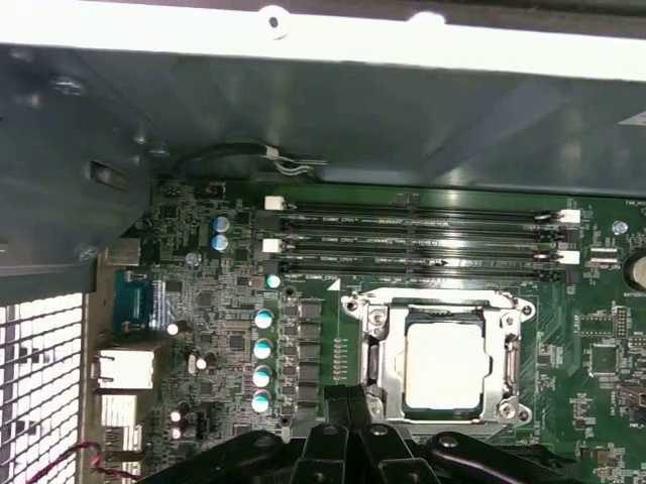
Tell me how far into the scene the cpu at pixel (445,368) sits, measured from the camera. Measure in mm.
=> 202 millimetres
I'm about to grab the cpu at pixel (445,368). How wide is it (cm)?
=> 4.4 centimetres
